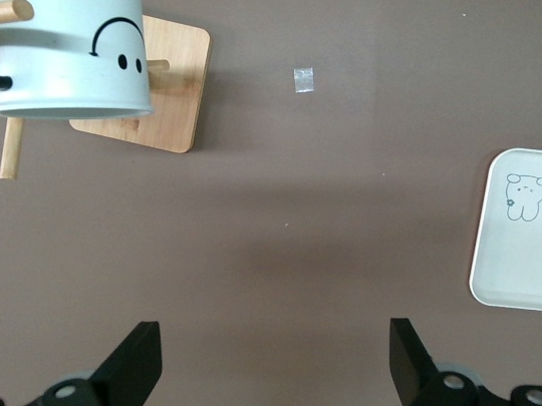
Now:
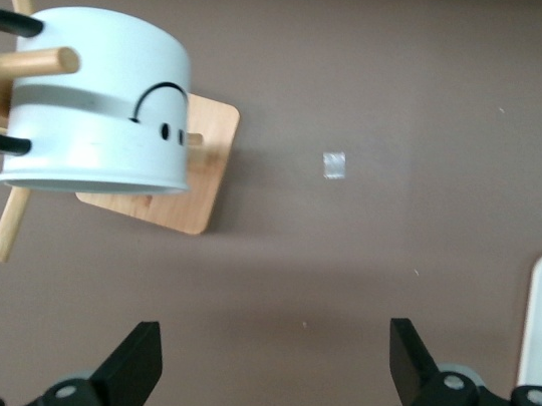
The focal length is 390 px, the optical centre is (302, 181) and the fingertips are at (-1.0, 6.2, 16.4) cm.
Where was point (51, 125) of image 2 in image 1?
[24, 63]
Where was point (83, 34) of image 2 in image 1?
out of view
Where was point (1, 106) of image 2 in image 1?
out of view
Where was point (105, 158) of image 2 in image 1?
[75, 88]
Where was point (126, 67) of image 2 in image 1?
[79, 7]
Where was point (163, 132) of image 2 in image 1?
[121, 62]
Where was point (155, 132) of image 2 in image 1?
[113, 63]
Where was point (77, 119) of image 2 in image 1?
[45, 56]
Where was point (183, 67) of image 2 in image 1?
[130, 2]
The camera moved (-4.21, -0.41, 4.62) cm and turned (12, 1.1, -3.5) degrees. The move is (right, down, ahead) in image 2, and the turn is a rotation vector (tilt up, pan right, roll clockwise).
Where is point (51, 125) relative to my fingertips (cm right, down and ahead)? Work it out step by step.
In image 1: (24, 63)
Lens distortion: small, but the point shifts too little to triangulate reliably
Estimated depth ≈ 17.9 cm
Right of the camera = (x − centre x) × depth / focal length = (51 − 302) × 17.9 / 390 = -11.5 cm
Down from the camera = (y − centre y) × depth / focal length = (125 − 181) × 17.9 / 390 = -2.6 cm
Offset = (right, down, depth) − fingertips = (-11.5, -2.6, 17.9) − (-1.0, 6.2, 16.4) = (-10.5, -8.8, 1.5) cm
Between the fingers? no
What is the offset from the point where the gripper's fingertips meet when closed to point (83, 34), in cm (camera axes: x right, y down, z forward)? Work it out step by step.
In image 1: out of view, so can't triangulate
Estimated depth ≈ 18.5 cm
Right of the camera ≈ -10.5 cm
Down from the camera ≈ -7.1 cm
Offset = (right, down, depth) − fingertips = (-10.5, -7.1, 18.5) − (-1.0, 6.2, 16.4) = (-9.5, -13.3, 2.1) cm
Between the fingers? no
